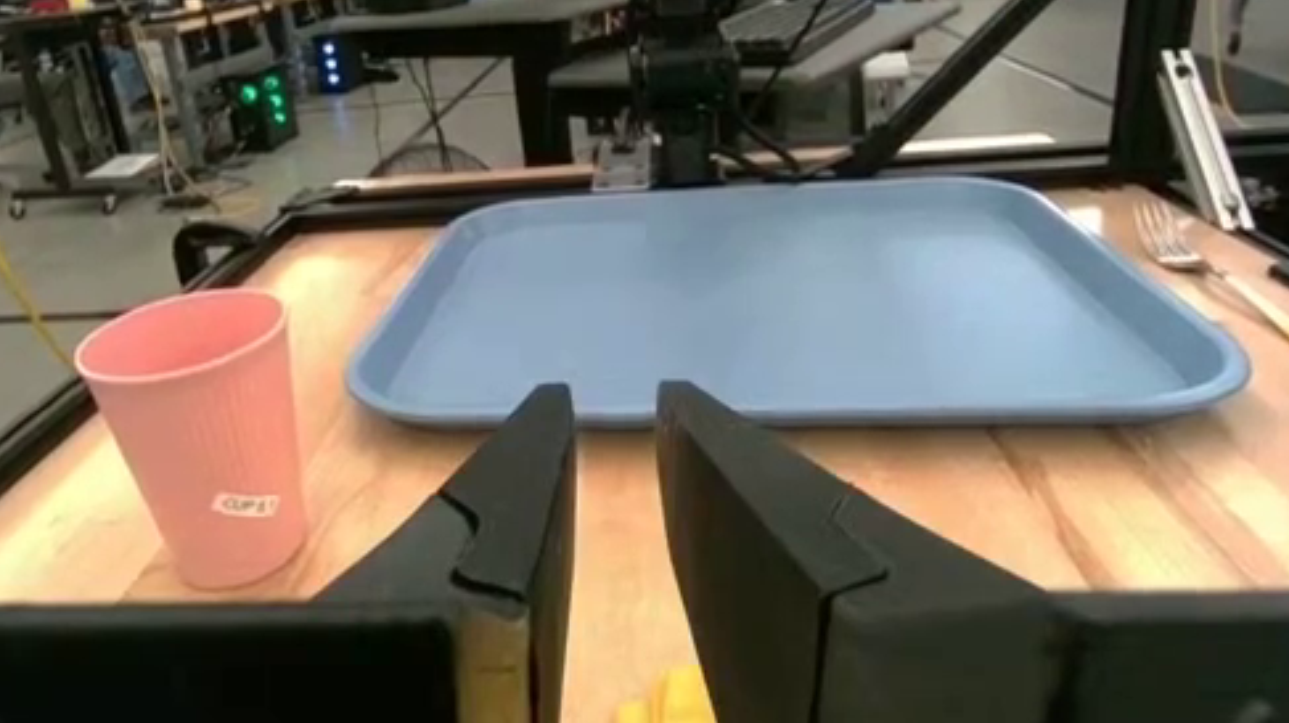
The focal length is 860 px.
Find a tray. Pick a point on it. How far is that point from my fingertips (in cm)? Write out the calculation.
Where the fingertips would meet: at (605, 412), depth ≈ 11.0 cm
Tray: at (864, 303), depth ≈ 53.6 cm
Ahead = object depth - fingertip depth = 53.6 - 11.0 = 42.6 cm
Right of the fingertips ≈ 20.2 cm
Down from the fingertips ≈ 0.6 cm
Total distance = √(ahead² + right² + down²) = √(42.6² + 20.2² + 0.6²) = 47.2 cm
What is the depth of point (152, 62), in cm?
434.4
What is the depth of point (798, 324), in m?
0.52
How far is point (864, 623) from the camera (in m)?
0.05
